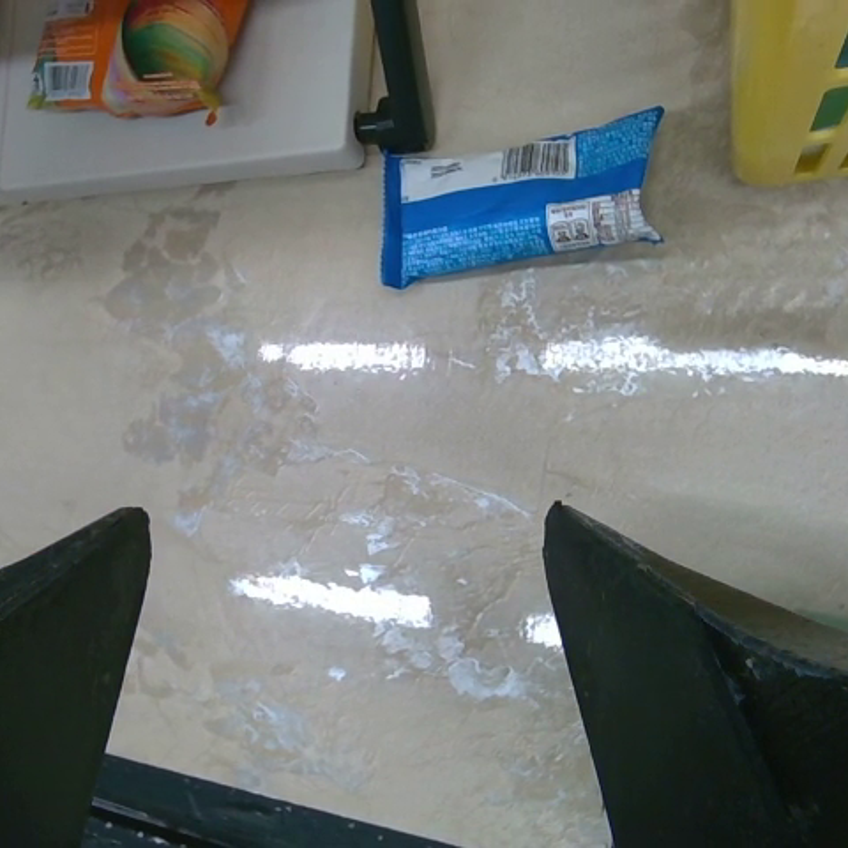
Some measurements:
### As the image shows it, is the orange candy bag near column 121, row 57 left or right of the blue bag near column 560, row 193?
a) left
b) right
a

### If the gripper were moved 0.2m forward, would its fingertips pass beyond the blue bag near column 560, row 193?
a) No
b) Yes
b

### In the displayed image, does the blue bag near column 560, row 193 lie down or up relative to the orange candy bag near column 121, row 57?
a) up
b) down
b

